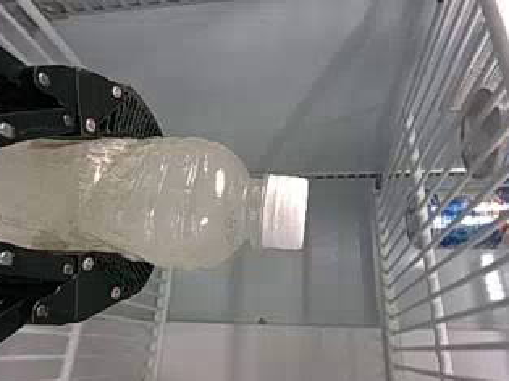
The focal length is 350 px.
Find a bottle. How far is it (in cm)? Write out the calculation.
Pixel: (199, 200)
Edges: (140, 258), (146, 140)
Span in the image = √((146 - 140)² + (258 - 140)²) = 118 px
True span ≈ 4.6 cm
Distance from the camera = focal length · true span / span in the image = 350 · 4.6 / 118 = 13.6 cm
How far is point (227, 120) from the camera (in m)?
0.37
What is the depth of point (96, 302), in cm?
13.1
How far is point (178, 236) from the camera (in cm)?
12.6
